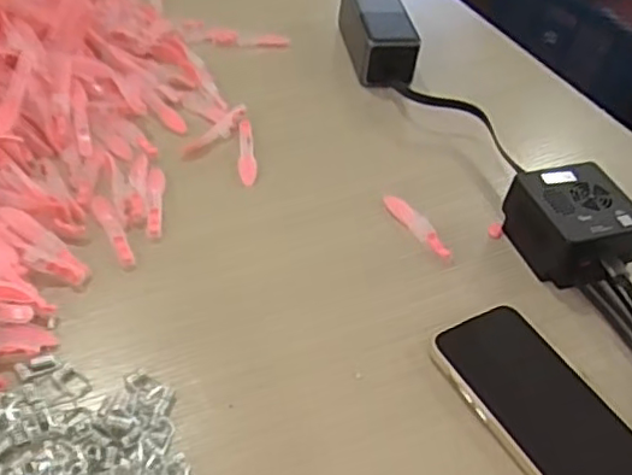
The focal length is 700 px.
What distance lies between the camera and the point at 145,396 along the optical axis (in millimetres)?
408

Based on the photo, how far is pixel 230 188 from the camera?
0.553 meters

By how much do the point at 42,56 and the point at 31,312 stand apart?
250 mm

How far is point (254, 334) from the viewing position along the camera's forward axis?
1.516 feet

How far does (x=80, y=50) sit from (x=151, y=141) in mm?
117

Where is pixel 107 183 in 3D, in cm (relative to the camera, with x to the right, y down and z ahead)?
(-15.8, -4.1, 53.1)

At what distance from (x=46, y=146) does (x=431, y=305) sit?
0.321 m

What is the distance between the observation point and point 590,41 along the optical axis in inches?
64.01

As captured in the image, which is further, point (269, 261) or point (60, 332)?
point (269, 261)

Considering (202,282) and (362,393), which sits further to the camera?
(202,282)

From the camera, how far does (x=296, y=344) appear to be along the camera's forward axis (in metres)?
0.458

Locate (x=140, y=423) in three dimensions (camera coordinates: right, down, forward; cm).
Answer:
(-9.9, 10.4, 39.3)

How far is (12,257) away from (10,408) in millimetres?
106

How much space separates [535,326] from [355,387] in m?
0.130

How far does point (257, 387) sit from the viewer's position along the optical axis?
1.412ft

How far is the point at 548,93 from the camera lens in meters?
0.721

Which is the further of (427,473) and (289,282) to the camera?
(289,282)

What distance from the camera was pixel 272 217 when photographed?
21.15 inches

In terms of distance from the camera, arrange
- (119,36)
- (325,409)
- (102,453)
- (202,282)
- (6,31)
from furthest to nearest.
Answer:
(119,36) > (6,31) > (202,282) > (325,409) > (102,453)

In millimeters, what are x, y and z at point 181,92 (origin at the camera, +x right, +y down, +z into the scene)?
(-121, -130, 629)

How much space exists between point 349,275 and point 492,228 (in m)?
0.124

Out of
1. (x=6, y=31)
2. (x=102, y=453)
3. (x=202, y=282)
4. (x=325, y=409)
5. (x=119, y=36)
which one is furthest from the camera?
(x=119, y=36)

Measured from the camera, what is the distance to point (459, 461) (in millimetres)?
406
